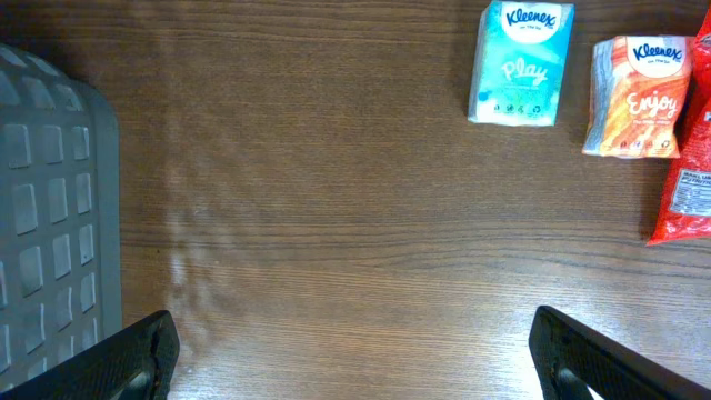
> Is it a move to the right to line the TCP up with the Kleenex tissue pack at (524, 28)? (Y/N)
Y.
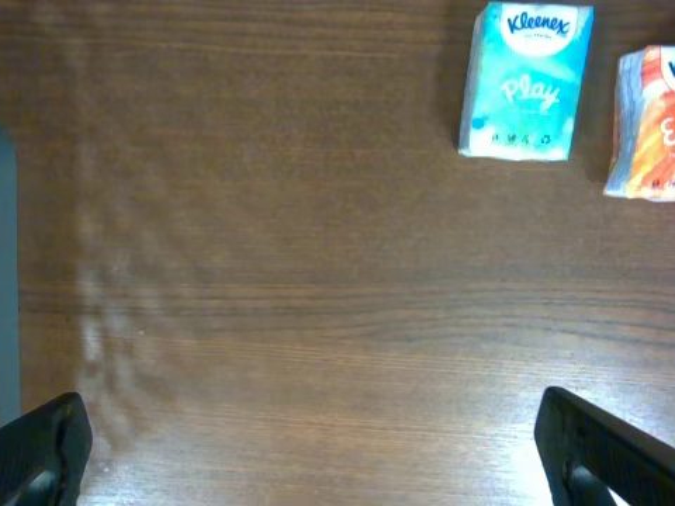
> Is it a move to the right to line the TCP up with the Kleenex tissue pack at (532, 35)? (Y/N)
Y.
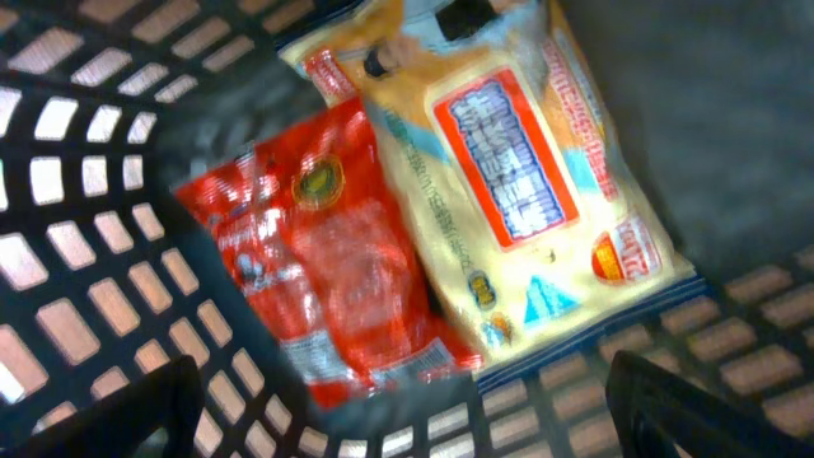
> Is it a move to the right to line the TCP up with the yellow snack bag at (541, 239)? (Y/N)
Y.
